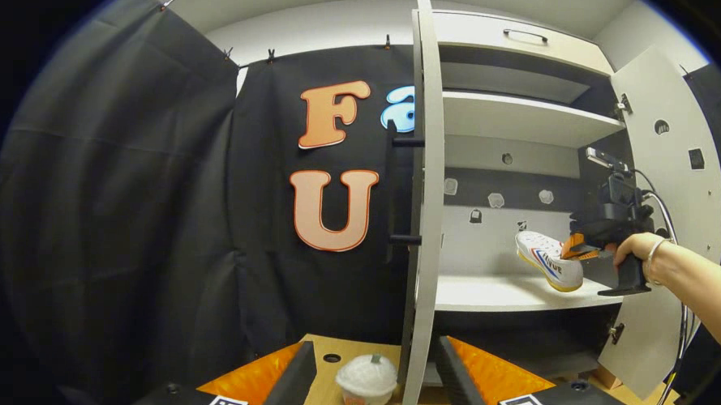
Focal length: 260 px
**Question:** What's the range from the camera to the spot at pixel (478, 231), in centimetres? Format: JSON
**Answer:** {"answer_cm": 65.9}

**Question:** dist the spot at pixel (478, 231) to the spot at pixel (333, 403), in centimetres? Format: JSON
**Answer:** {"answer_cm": 63.9}

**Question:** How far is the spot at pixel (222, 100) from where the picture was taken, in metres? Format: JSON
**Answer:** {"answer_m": 0.966}

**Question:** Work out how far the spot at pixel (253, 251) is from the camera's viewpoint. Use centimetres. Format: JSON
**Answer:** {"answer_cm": 89.0}

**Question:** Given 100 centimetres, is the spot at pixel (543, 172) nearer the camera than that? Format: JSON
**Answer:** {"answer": true}

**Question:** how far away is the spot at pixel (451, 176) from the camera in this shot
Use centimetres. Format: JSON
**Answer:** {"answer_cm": 69.1}

